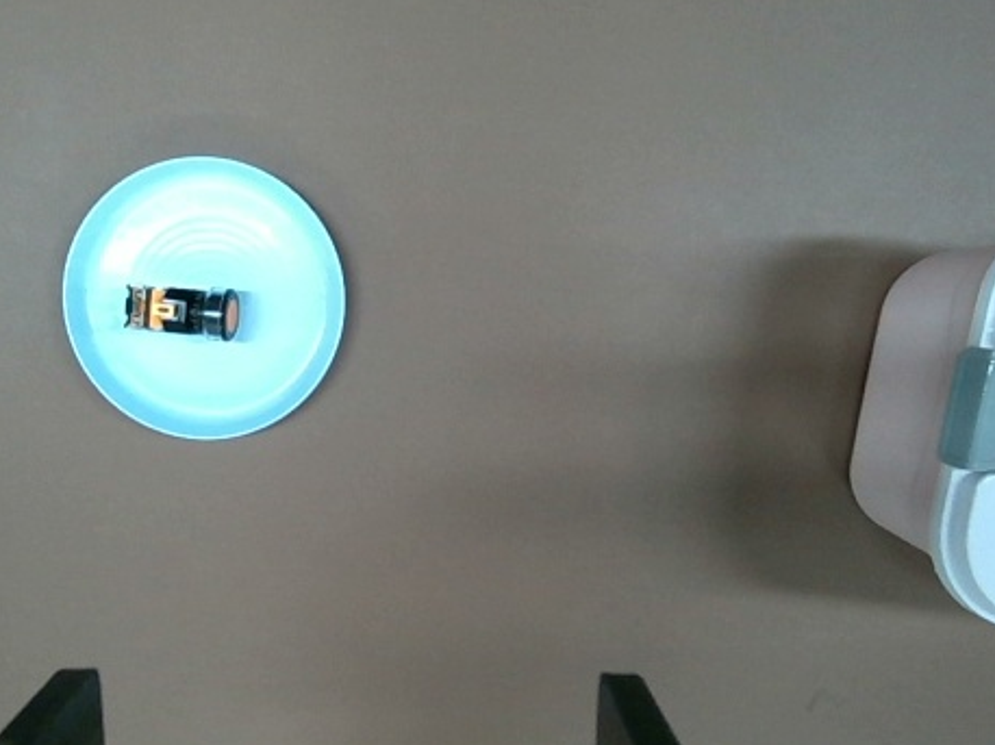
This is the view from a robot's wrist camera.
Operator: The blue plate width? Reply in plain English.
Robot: The estimated width of the blue plate is 18.6 centimeters.
